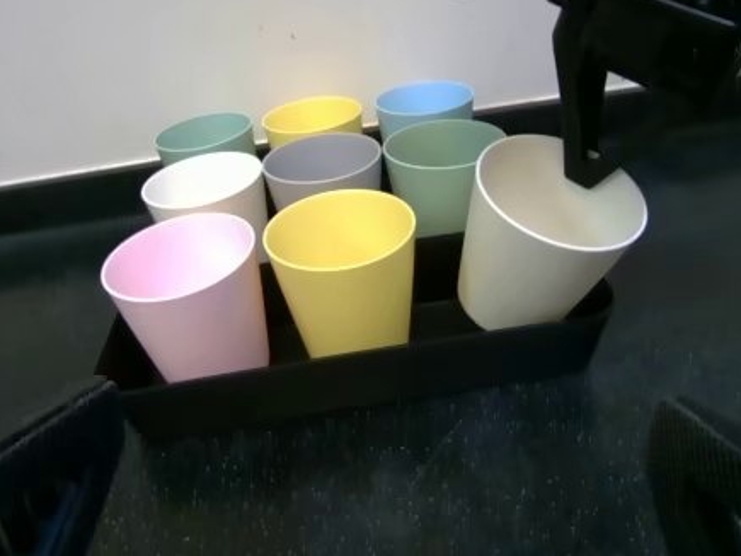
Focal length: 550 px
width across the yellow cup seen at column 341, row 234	2.5 inches
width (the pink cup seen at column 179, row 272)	2.5 inches
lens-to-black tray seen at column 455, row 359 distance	10.7 inches
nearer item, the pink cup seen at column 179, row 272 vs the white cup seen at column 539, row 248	the white cup
